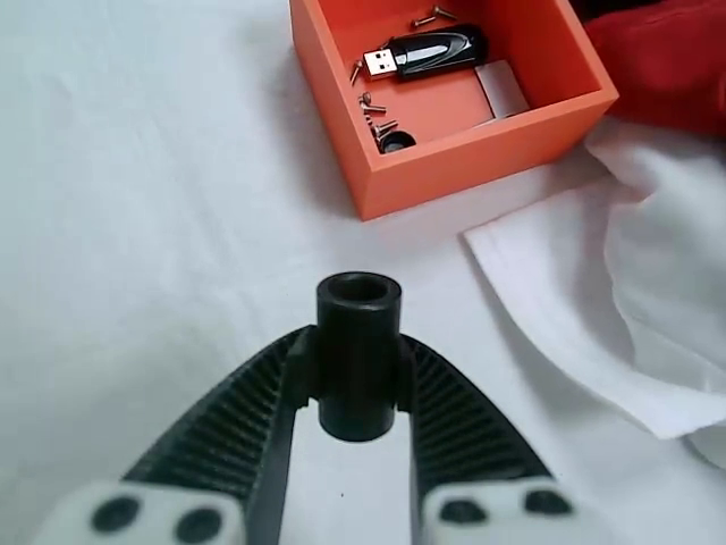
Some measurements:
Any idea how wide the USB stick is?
0.8 inches

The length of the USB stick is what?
2.4 inches

